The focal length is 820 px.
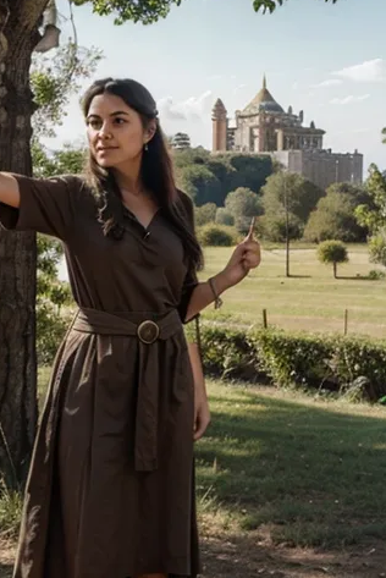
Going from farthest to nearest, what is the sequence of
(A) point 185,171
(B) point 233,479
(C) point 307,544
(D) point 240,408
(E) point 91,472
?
1. (D) point 240,408
2. (B) point 233,479
3. (C) point 307,544
4. (A) point 185,171
5. (E) point 91,472

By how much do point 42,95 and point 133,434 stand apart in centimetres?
658

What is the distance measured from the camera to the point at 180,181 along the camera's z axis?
2.76 m

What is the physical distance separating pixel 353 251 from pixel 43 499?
45633 mm

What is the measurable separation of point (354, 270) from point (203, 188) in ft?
36.2

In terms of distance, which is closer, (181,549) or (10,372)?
(181,549)

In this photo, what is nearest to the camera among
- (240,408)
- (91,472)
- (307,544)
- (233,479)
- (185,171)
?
(91,472)

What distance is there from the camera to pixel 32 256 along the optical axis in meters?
5.05

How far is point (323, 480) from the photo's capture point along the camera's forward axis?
5739mm

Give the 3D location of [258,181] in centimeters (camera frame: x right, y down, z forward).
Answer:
(503, -828, 6258)

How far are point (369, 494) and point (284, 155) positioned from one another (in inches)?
2538

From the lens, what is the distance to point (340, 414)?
9.73m

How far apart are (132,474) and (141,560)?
0.86 ft

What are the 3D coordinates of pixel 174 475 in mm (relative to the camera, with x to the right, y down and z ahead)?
(-54, 541, 2392)

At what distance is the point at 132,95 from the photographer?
2456 mm

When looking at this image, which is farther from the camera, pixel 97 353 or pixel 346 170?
pixel 346 170

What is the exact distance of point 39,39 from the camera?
16.5 feet

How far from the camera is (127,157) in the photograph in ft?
8.13

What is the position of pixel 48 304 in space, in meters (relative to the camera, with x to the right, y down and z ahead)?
(-1.56, 0.17, 8.89)

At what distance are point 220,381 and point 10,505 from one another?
9.37 metres

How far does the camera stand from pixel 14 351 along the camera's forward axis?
5.02m

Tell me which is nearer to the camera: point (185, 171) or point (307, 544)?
point (185, 171)

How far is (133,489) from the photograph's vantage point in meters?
2.36
